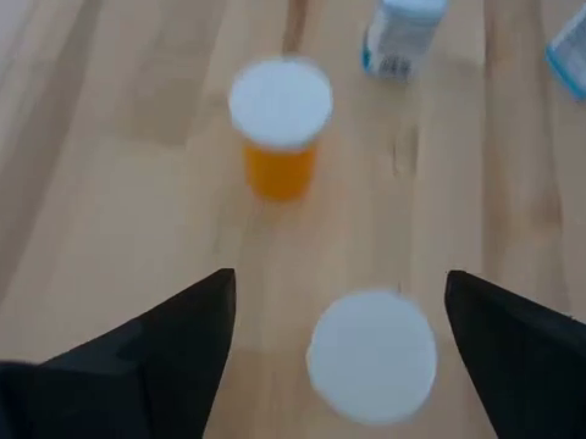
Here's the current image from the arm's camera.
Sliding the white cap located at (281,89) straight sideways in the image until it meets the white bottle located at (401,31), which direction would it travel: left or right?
Right
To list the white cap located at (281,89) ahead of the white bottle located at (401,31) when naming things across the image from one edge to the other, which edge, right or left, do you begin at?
Left
